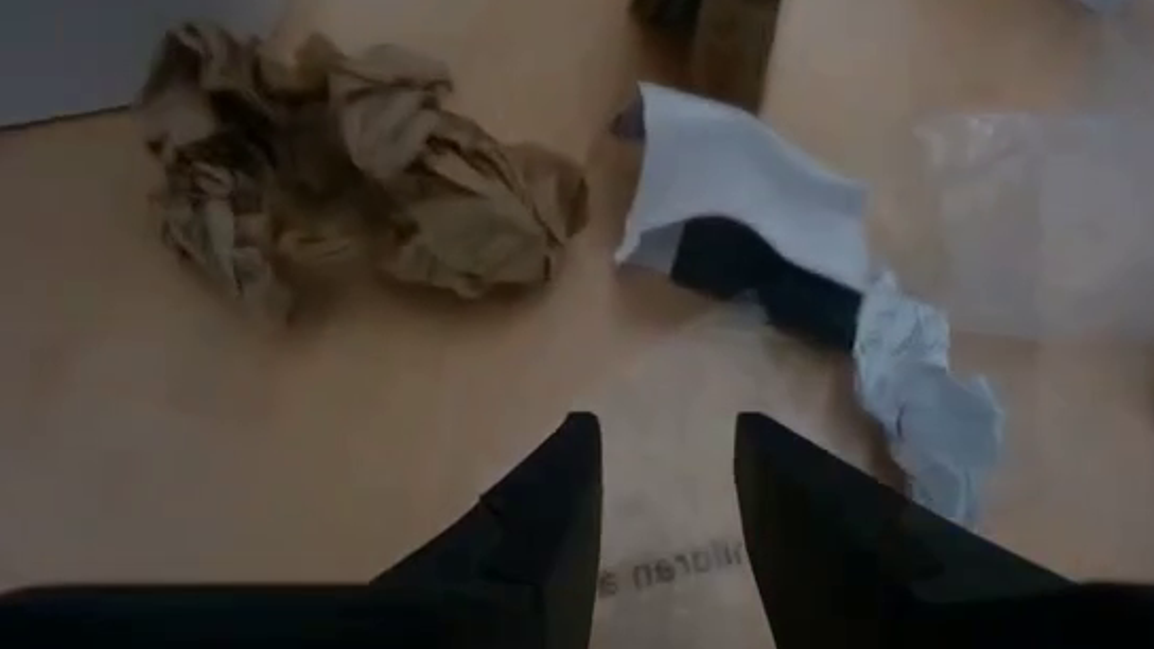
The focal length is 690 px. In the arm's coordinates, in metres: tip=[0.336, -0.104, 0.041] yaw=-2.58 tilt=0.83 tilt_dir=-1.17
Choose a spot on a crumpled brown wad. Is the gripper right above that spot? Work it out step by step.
Crumpled brown wad: pixel (353, 153)
Where the gripper would land: (620, 510)
Offset right in the picture ≈ -0.061 m
Offset up in the picture ≈ 0.061 m
Picture right, in the arm's axes = (cos(yaw), sin(yaw)) = (cos(-2.58), sin(-2.58)) = (-0.846, -0.533)
Picture up, in the arm's axes = (-sin(yaw), cos(yaw)) = (0.533, -0.846)
Move = offset right × picture right + offset up × picture up = -0.061 × (-0.846, -0.533) + 0.061 × (0.533, -0.846) = (0.084, -0.019) m
Goal = tip + move = (0.336, -0.104) + (0.084, -0.019) = (0.420, -0.123) m
Distance to move = √(0.084² + (-0.019)²) = 0.086 m
Lined up (within 0.02 m)? 0.086 ≥ 0.02, so no
